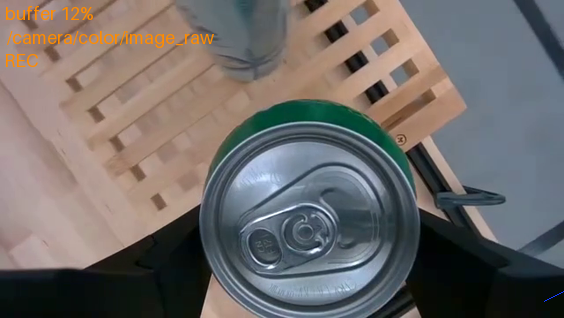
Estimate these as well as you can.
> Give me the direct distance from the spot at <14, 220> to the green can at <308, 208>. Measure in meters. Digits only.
0.485
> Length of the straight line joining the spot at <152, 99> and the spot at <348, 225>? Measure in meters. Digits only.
0.186
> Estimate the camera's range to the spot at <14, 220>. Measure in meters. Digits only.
0.387
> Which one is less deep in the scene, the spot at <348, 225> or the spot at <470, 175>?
spot at <348, 225>
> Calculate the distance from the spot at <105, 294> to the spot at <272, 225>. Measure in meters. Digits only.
0.045
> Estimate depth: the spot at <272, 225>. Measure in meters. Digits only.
0.082
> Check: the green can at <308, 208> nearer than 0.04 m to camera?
Nope.
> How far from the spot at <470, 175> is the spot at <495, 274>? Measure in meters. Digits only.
1.354
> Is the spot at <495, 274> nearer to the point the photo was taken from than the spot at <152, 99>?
Yep.
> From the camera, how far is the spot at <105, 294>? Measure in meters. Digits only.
0.046
